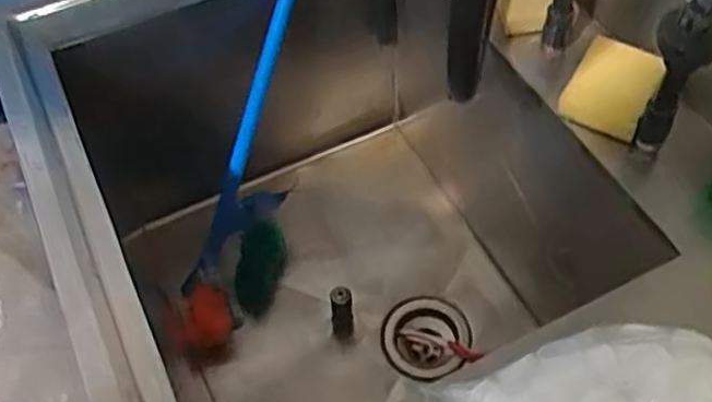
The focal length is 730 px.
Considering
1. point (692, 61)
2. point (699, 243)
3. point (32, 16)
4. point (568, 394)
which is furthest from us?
point (32, 16)

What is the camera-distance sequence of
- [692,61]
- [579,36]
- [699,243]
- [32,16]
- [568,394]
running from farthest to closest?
[32,16], [579,36], [699,243], [692,61], [568,394]

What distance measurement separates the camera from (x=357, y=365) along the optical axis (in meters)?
1.003

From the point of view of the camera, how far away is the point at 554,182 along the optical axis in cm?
104.2

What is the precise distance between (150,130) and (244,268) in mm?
234

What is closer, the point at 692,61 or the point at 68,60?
the point at 692,61

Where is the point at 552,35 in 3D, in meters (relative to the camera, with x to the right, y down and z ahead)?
(0.205, -0.173, 0.751)

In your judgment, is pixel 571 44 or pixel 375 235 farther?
pixel 375 235

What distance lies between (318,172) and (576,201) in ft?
1.306

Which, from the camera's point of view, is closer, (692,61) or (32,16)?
(692,61)

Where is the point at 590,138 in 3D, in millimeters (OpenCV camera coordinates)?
(231, -62, 709)

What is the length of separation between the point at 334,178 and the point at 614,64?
1.741 feet

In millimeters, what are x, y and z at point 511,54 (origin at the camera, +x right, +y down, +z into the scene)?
(168, -159, 779)

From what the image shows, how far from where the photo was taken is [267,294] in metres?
1.012

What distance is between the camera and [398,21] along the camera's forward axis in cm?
99.7

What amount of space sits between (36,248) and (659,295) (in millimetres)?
902

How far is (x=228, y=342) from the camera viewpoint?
0.993m

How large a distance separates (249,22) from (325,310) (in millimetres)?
407

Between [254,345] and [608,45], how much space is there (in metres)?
0.637

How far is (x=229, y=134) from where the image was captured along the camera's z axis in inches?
40.25

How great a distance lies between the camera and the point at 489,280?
42.05 inches

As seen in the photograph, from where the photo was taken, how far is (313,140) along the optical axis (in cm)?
114.6

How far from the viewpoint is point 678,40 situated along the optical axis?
569 millimetres
